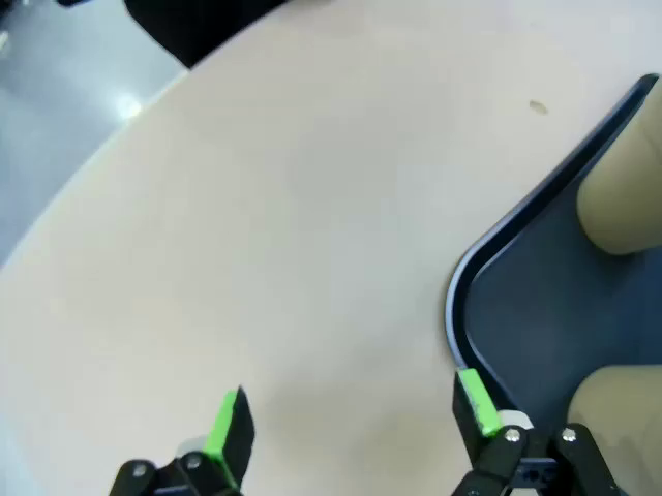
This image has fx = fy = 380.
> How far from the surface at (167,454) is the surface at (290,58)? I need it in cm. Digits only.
33.8
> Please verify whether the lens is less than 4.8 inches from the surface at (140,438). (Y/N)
N
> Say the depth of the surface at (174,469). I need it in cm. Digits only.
8.9
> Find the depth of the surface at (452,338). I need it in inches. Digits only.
8.8
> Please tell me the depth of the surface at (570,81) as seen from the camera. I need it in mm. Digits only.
245
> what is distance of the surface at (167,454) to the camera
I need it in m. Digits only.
0.244
